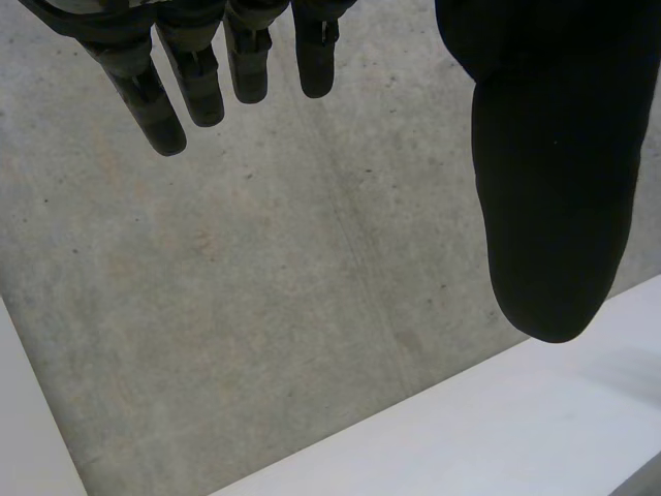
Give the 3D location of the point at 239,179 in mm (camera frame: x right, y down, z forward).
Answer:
(-162, -127, 710)

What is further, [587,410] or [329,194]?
[329,194]

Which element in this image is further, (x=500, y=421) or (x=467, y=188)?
(x=467, y=188)

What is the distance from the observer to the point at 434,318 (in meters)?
0.777

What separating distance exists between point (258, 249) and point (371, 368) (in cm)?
30.1

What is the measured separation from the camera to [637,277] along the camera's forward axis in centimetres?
86.5

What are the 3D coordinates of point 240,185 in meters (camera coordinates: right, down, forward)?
(-0.160, -0.116, 0.711)

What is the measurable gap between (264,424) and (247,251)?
1.005 ft

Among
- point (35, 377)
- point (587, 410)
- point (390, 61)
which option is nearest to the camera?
point (587, 410)

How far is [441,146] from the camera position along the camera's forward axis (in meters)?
0.783

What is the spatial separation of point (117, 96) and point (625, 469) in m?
0.865

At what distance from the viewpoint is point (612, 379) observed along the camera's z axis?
1.890ft

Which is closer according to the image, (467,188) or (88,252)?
(88,252)

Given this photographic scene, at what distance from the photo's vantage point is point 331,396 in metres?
0.736

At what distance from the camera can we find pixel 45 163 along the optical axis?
65.4cm

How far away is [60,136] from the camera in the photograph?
2.157 feet

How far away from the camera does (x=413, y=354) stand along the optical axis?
0.767 metres

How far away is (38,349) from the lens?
65.0cm

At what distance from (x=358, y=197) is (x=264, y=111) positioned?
229mm

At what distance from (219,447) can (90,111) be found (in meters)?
0.610

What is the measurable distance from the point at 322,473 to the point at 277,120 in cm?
59.6

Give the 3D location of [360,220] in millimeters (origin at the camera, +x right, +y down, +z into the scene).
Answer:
(54, -57, 752)

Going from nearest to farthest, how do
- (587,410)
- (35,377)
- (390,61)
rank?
(587,410) → (35,377) → (390,61)
